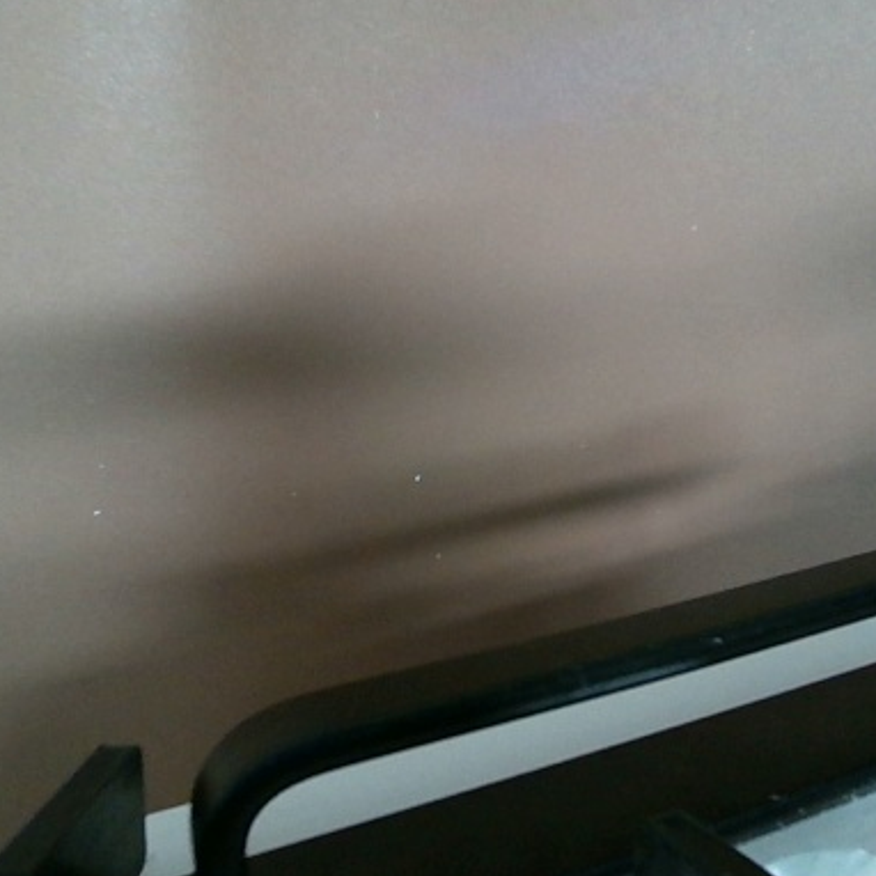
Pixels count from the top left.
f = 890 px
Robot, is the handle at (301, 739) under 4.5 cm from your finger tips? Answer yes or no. yes
